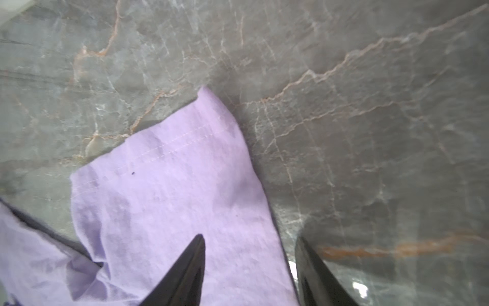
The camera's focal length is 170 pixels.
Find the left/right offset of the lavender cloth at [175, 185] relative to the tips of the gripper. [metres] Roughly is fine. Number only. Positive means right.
-0.05
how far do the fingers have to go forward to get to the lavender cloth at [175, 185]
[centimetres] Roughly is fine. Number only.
3
